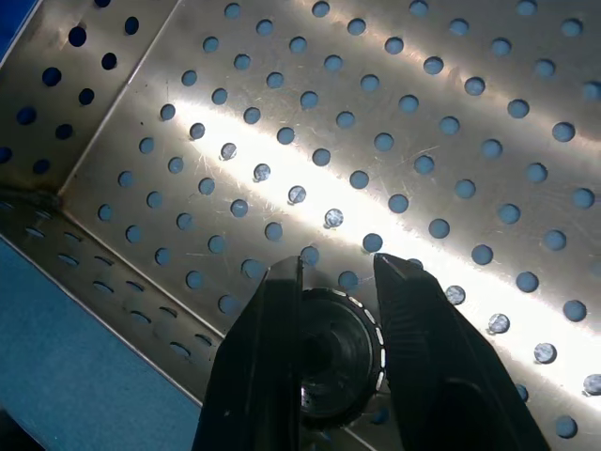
What's the depth to the spot at x=519, y=101?
A. 42 cm
B. 13 cm
C. 28 cm
D. 19 cm

B

The spot at x=117, y=375 — depth?
A. 22 cm
B. 13 cm

B

How far apart, point to point, are the spot at x=515, y=180 and the spot at x=117, y=375?
A. 16 cm
B. 5 cm
C. 9 cm

A

Estimate, in the real 3D scene, the distance from the spot at x=115, y=395 to the spot at x=441, y=178.
A. 6 cm
B. 3 cm
C. 14 cm

C

